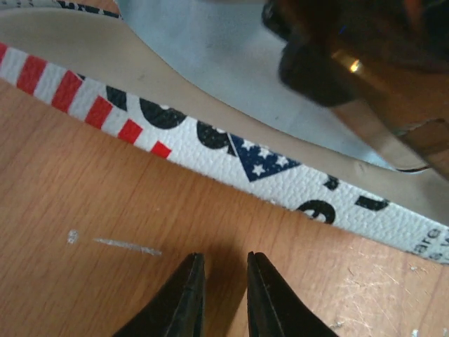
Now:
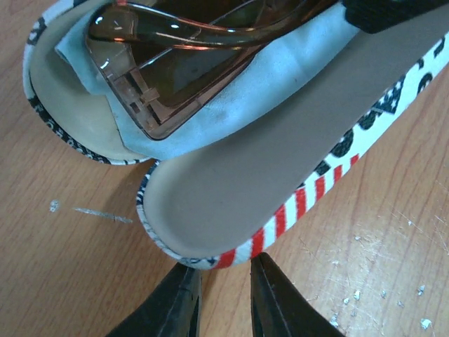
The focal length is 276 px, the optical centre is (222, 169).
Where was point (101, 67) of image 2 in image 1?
moved
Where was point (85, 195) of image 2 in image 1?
[107, 224]
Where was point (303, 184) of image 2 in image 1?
moved
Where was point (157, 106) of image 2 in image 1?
moved
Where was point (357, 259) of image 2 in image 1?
[415, 292]
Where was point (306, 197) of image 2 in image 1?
moved
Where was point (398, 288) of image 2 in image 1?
out of view
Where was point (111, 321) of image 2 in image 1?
out of view
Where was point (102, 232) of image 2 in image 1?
[127, 267]
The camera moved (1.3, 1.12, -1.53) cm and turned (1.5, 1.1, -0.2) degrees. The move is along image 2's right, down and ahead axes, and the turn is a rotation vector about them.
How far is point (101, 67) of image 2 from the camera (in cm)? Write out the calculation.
Same point in image 1: it moved, so can't triangulate
Depth ≈ 7.2 cm
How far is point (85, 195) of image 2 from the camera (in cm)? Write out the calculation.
Same point in image 1: (107, 224)
Lens distortion: small
Corrected for the turn = (107, 224) rotated by (-1.5, -1.1, 0.2) degrees = (100, 232)
Shift in y = 232 - 195 = 37 px
Pixels from centre = 232 - 169 = 63 px
Depth = (focal length * move down - pixels from centre * move ahead) / shift = (276 * 1.12 - 63 * (-1.53)) / 37 = (309.12 - (-96.39)) / 37 = 405.51 / 37 = 11.0 cm
